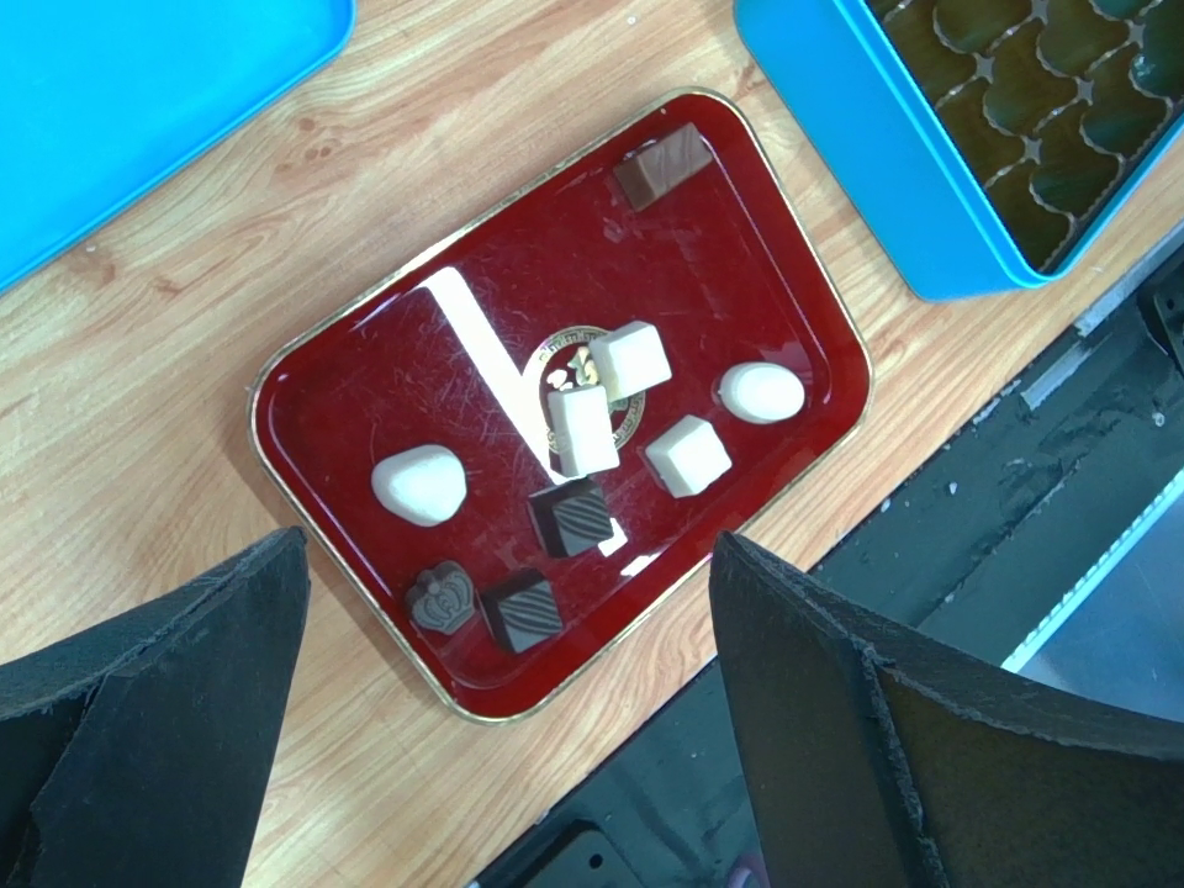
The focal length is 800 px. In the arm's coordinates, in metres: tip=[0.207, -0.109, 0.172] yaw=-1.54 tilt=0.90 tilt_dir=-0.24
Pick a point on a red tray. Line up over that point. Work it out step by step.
Red tray: at (427, 368)
Going straight down, the gripper lands at: (376, 495)
Gap right in the image ≈ 0.020 m
Gap up in the image ≈ 0.048 m
Image right, in the arm's axes = (cos(yaw), sin(yaw)) = (cos(-1.54), sin(-1.54)) = (0.031, -1.000)
Image up, in the arm's axes = (-sin(yaw), cos(yaw)) = (1.000, 0.031)
Move = gap right * image right + gap up * image up = 0.020 * (0.031, -1.000) + 0.048 * (1.000, 0.031) = (0.049, -0.019) m
Goal = tip + move = (0.207, -0.109) + (0.049, -0.019) = (0.256, -0.128) m
Length of the move = sqrt(0.049^2 + (-0.019)^2) = 0.053 m
Lined up before the move (within 0.02 m)? 0.053 >= 0.02, so no
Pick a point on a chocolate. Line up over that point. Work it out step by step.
Chocolate: at (678, 156)
Going straight down, the gripper lands at: (376, 495)
Gap right in the image ≈ 0.119 m
Gap up in the image ≈ 0.137 m
Image right, in the arm's axes = (cos(yaw), sin(yaw)) = (cos(-1.54), sin(-1.54)) = (0.031, -1.000)
Image up, in the arm's axes = (-sin(yaw), cos(yaw)) = (1.000, 0.031)
Move = gap right * image right + gap up * image up = 0.119 * (0.031, -1.000) + 0.137 * (1.000, 0.031) = (0.141, -0.115) m
Goal = tip + move = (0.207, -0.109) + (0.141, -0.115) = (0.348, -0.224) m
Length of the move = sqrt(0.141^2 + (-0.115)^2) = 0.182 m
Lined up before the move (within 0.02 m)? 0.182 >= 0.02, so no
